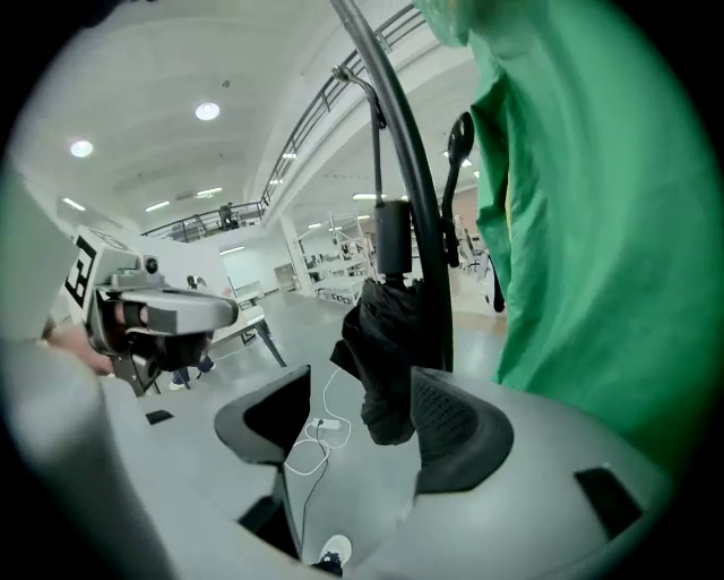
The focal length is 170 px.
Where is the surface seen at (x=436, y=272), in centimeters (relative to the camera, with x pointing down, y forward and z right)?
(-1.2, 13.7, 6.2)

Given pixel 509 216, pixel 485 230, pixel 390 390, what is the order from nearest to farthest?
pixel 390 390
pixel 509 216
pixel 485 230

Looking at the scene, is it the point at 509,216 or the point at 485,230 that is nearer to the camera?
the point at 509,216

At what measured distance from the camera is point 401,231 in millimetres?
134

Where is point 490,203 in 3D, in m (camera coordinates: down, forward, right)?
(-0.127, 0.207, 0.193)

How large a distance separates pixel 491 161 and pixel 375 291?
0.760ft

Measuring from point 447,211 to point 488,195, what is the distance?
0.164 m

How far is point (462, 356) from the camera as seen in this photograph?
1.438m

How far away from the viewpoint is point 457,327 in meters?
1.952

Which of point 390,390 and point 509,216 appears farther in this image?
point 509,216

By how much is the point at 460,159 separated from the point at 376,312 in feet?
0.444

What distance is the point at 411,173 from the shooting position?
0.123 metres

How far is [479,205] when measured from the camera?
0.235 metres

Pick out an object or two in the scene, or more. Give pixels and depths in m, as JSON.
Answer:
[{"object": "umbrella", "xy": [385, 341], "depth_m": 0.126}]

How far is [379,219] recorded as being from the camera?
138mm

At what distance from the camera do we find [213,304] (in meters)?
0.114

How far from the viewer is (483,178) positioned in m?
0.199

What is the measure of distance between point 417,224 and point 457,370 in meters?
1.588
